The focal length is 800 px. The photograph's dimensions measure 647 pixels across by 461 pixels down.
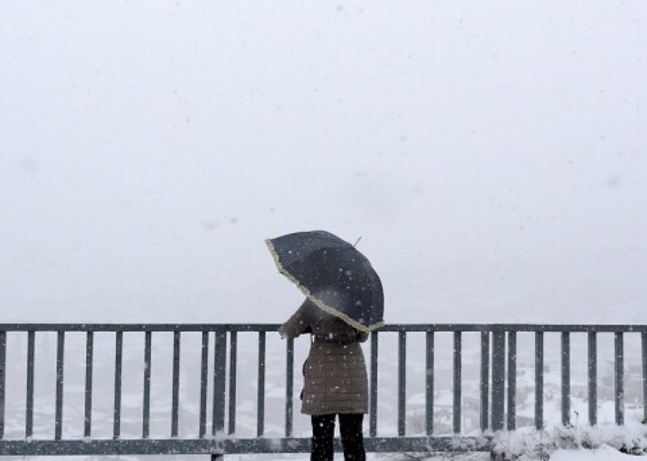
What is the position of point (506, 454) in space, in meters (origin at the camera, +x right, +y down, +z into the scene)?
(1.64, 2.01, 7.28)

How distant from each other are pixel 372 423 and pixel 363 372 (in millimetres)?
1389

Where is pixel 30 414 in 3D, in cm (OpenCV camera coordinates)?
(-266, 167, 738)

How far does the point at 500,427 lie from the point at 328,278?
2772mm

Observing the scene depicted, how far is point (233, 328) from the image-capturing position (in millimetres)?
7273

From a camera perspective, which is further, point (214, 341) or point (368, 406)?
point (214, 341)

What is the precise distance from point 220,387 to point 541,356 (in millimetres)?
2972

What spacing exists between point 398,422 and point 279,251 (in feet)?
7.34

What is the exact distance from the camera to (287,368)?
747 centimetres

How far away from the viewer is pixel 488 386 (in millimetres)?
7558

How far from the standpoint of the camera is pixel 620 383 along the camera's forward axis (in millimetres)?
7726

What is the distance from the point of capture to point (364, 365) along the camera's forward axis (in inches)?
240

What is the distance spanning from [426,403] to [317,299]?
2.06 m

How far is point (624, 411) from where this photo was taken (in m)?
7.90

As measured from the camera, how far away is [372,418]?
7.26 m

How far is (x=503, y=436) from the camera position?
7.41 metres

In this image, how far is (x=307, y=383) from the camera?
19.7ft

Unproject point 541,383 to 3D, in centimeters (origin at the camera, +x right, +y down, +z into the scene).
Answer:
(204, 143, 757)

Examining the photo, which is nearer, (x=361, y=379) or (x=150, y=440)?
(x=361, y=379)

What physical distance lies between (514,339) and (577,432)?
3.31ft

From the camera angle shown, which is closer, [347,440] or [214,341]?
[347,440]
